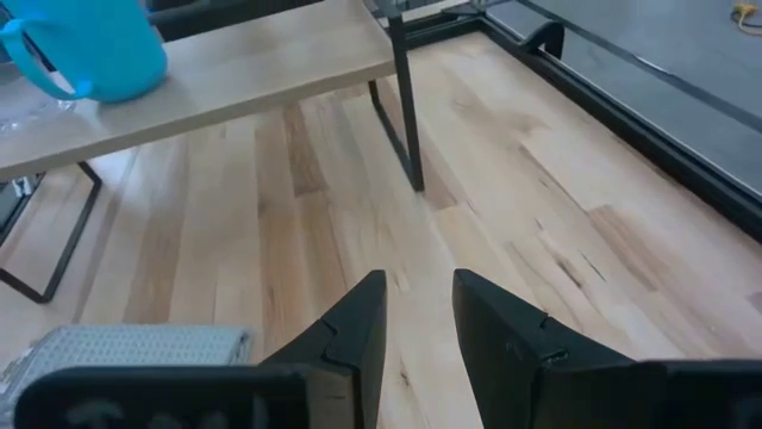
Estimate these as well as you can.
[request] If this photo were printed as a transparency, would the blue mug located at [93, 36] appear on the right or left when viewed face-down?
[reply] right
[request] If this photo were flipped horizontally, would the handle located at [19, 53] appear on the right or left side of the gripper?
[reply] right
